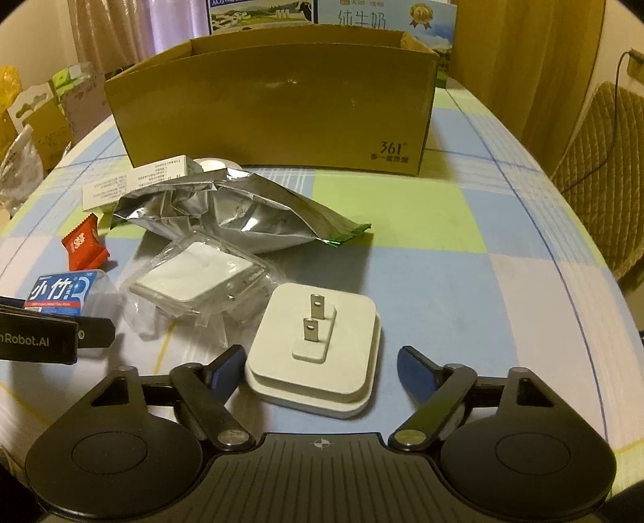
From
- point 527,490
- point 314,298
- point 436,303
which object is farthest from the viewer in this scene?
point 436,303

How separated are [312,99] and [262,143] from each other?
6.9cm

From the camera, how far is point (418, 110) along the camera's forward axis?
0.748 ft

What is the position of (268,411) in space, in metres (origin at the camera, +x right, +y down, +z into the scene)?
(-0.028, 0.069, 0.145)

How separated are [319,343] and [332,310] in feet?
0.062

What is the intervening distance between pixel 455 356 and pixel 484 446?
12.3 cm

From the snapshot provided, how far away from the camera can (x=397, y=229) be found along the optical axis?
234mm

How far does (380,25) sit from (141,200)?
21.69 inches

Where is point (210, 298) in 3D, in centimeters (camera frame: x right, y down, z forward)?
(-5.4, 1.0, 14.0)

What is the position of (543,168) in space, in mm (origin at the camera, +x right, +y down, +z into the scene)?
(746, -369, 760)

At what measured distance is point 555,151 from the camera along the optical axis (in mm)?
702

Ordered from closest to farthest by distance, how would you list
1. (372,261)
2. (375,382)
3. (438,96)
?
(375,382), (372,261), (438,96)

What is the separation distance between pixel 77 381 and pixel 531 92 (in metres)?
1.052

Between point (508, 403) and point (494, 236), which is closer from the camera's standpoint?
point (508, 403)

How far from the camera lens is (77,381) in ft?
0.478

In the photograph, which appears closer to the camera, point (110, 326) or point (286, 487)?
point (286, 487)

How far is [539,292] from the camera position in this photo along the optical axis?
19.2 cm

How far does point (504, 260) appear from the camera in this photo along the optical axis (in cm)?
21.3

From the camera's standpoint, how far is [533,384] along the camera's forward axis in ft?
0.228

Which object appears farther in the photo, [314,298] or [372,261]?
[372,261]

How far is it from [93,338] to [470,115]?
57.5 centimetres

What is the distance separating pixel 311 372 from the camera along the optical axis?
0.131 meters

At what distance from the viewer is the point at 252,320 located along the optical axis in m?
0.173
